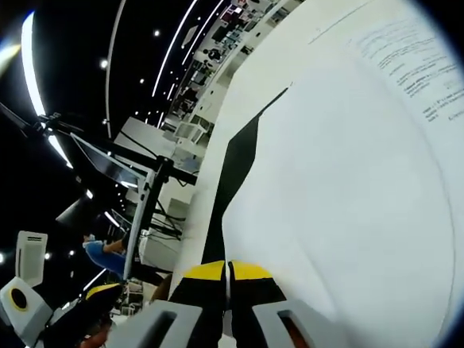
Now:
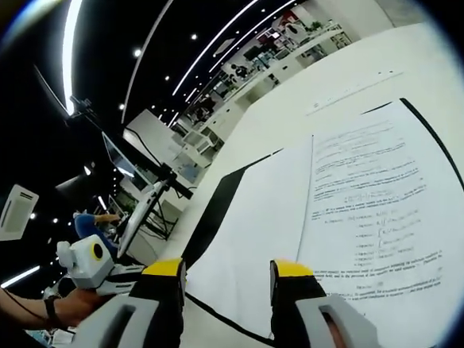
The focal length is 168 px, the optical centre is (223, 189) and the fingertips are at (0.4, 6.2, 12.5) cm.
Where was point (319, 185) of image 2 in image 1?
[399, 78]
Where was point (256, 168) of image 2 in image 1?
[273, 108]
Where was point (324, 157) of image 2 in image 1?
[377, 51]
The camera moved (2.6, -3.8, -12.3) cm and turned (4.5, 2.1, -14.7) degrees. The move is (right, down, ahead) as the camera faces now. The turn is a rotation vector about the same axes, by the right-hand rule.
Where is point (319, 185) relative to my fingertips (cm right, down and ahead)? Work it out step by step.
Same point in image 1: (399, 78)
Lens distortion: too large to triangulate
Depth by eye ≈ 18.5 cm
Right of the camera ≈ 11.8 cm
Down from the camera ≈ -0.5 cm
Offset = (right, down, depth) − fingertips = (11.8, -0.5, 18.5) − (0.4, 6.2, 12.5) = (11.4, -6.7, 6.0) cm
Between the fingers? no
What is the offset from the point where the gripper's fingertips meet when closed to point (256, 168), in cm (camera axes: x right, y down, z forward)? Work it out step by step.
Same point in image 1: (273, 108)
Lens distortion: too large to triangulate
Depth by eye ≈ 36.1 cm
Right of the camera ≈ 7.1 cm
Down from the camera ≈ -4.7 cm
Offset = (right, down, depth) − fingertips = (7.1, -4.7, 36.1) − (0.4, 6.2, 12.5) = (6.7, -10.9, 23.6) cm
Between the fingers? no
